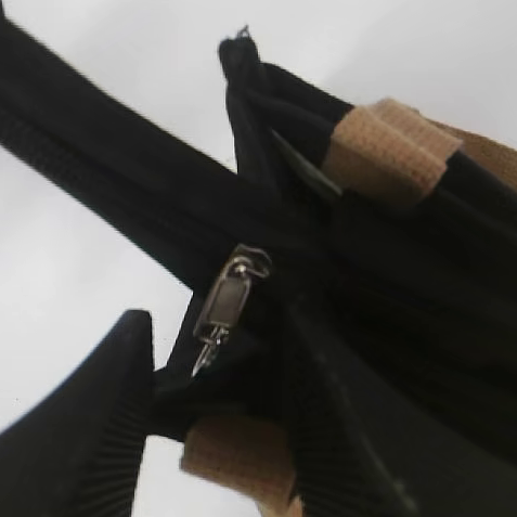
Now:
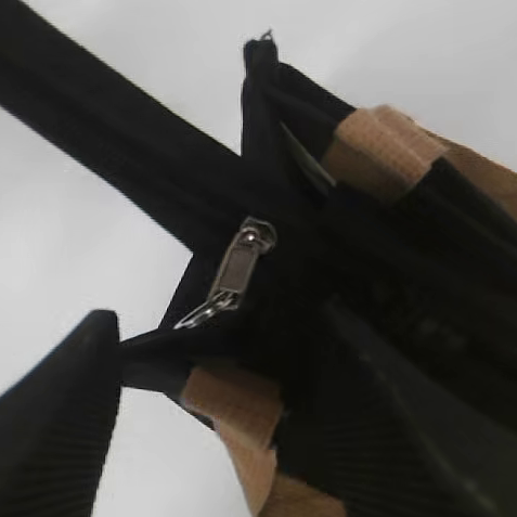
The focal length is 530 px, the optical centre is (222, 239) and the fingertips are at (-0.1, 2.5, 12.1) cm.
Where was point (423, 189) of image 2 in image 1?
[441, 193]
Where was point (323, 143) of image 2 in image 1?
[321, 149]
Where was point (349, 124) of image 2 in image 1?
[347, 125]
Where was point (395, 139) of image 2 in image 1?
[401, 137]
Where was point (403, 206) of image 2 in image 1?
[420, 213]
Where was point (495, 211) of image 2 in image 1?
out of view
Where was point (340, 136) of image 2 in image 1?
[338, 140]
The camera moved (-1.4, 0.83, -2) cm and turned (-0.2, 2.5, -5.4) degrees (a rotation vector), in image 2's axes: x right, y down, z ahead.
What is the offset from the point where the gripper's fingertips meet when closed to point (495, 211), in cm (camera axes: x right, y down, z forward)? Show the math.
In image 1: out of view, so can't triangulate
Depth ≈ 15.1 cm
Right of the camera = (x − centre x) × depth / focal length = (495 − 222) × 15.1 / 530 = 7.8 cm
Down from the camera = (y − centre y) × depth / focal length = (211 − 239) × 15.1 / 530 = -0.8 cm
Offset = (right, down, depth) − fingertips = (7.8, -0.8, 15.1) − (-0.1, 2.5, 12.1) = (7.9, -3.3, 3.0) cm
Between the fingers? no
